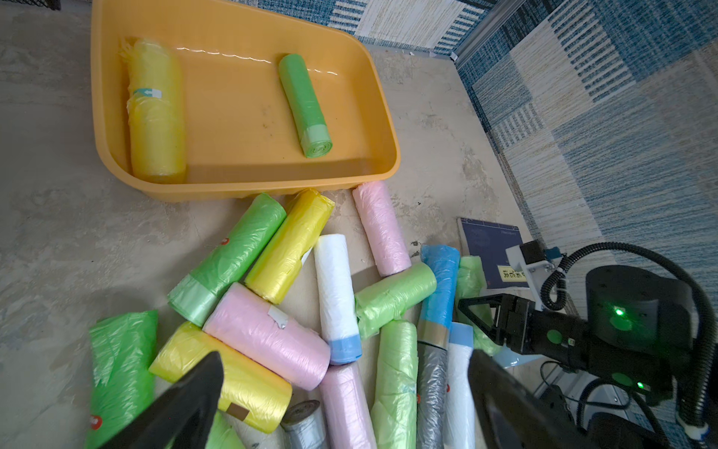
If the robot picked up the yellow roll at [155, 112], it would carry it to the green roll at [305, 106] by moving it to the right in the frame.
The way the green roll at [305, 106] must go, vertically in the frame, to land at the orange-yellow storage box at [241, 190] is down.
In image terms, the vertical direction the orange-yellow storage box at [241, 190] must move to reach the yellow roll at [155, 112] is up.
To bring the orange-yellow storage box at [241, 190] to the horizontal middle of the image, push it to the right.
